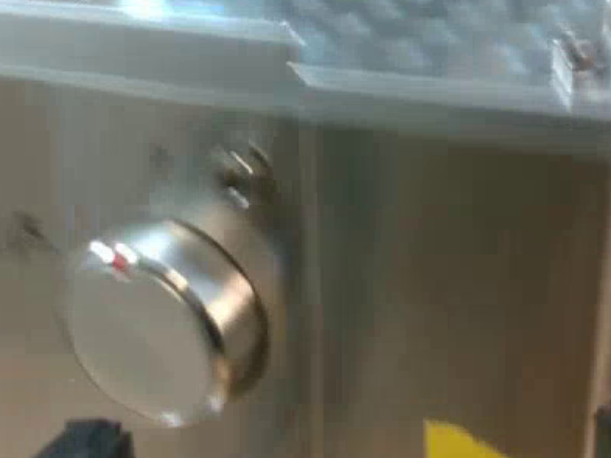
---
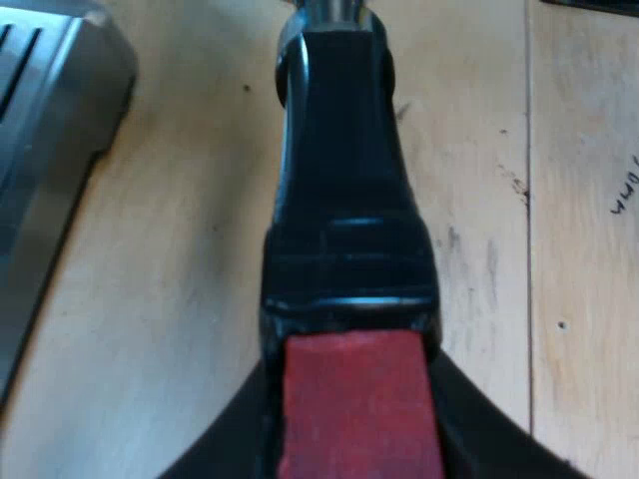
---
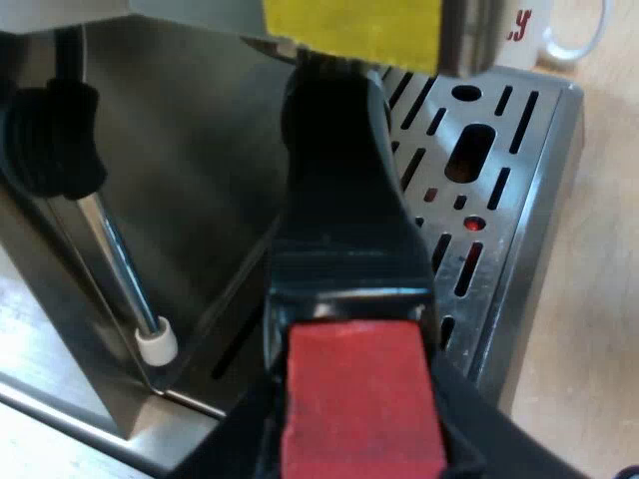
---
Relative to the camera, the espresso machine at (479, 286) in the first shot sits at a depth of 16 centimetres.
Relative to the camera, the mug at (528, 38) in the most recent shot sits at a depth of 47 centimetres.
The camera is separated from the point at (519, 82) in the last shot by 39 centimetres.
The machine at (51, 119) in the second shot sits 30 centimetres from the camera.
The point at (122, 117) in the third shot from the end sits 18 centimetres from the camera.
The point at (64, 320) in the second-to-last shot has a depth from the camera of 31 centimetres.
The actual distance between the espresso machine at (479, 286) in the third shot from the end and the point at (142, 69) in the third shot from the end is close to 7 centimetres.
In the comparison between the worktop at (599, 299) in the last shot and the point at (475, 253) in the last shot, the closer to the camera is the point at (475, 253) in the last shot.
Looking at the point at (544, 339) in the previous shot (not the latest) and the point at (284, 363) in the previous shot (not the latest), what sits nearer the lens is the point at (284, 363) in the previous shot (not the latest).
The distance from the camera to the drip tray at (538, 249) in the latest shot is 30 centimetres.
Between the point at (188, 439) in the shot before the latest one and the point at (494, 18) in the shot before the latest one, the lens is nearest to the point at (188, 439) in the shot before the latest one.
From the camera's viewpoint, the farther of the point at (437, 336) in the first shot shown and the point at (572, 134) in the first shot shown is the point at (437, 336) in the first shot shown.
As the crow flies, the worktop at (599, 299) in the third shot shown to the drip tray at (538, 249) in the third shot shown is 7 centimetres.
